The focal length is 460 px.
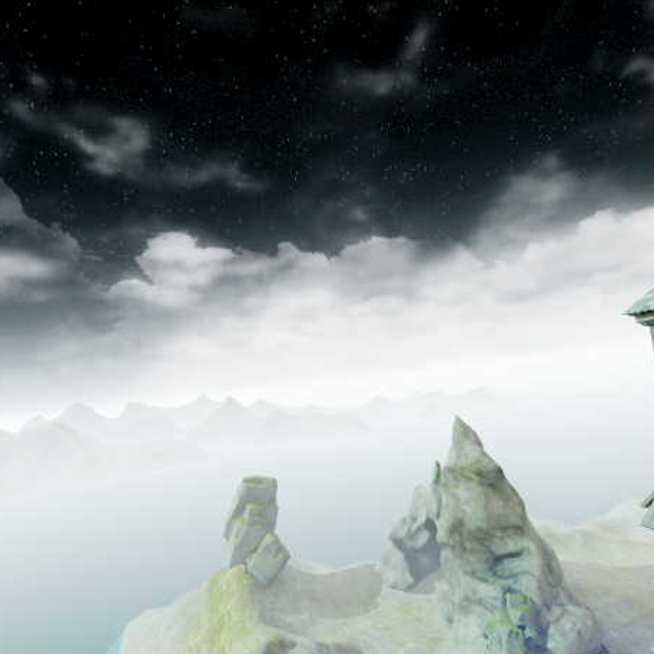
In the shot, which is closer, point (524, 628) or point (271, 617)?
point (524, 628)

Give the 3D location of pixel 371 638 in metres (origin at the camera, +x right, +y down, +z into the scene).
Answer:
(6.78, 47.62, 66.57)

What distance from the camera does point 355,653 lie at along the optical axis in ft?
202

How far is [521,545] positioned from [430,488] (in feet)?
54.0

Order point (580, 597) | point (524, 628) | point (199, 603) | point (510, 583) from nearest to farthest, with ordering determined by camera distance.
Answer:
1. point (524, 628)
2. point (510, 583)
3. point (580, 597)
4. point (199, 603)

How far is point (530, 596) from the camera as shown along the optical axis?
56699mm

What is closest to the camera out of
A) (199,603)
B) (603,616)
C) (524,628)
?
(524,628)

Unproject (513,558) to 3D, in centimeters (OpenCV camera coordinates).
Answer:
(2588, 3248, 6125)

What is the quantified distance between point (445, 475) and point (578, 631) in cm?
2379

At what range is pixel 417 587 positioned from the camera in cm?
7637

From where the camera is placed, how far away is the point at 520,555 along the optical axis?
61.0 metres

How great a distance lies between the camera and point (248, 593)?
71.8 meters

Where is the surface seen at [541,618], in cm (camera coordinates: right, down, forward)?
(2688, 3675, 5464)

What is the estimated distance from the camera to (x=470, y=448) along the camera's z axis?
67.6 meters

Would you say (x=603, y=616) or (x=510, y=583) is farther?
(x=603, y=616)

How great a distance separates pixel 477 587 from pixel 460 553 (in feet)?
15.8

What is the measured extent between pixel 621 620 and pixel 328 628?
43.0 meters

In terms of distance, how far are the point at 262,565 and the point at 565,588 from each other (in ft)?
152

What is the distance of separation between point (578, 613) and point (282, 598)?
1742 inches

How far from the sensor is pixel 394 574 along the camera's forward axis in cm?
7700

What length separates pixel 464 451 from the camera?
67.8m

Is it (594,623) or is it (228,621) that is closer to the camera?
(594,623)

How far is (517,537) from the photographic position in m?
62.0
